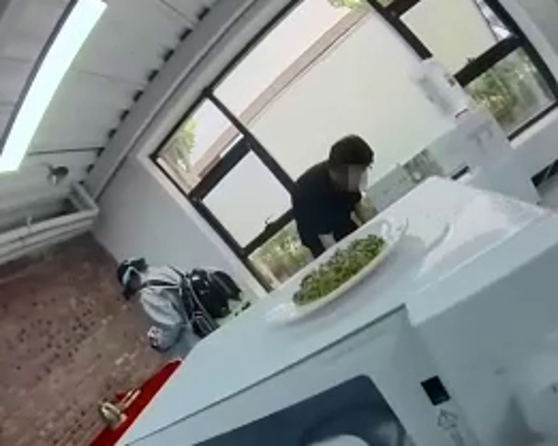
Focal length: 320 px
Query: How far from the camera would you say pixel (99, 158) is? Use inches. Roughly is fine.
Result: It's about 129 inches away.
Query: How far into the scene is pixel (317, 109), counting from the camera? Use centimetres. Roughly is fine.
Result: Maybe 323 centimetres.
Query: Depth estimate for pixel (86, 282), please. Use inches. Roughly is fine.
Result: Depth: 117 inches.
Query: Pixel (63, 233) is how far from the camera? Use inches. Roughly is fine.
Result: Roughly 117 inches from the viewpoint.
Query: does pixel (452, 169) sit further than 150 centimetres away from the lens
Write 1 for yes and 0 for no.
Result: 1
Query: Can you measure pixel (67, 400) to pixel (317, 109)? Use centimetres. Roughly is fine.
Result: About 344 centimetres apart.
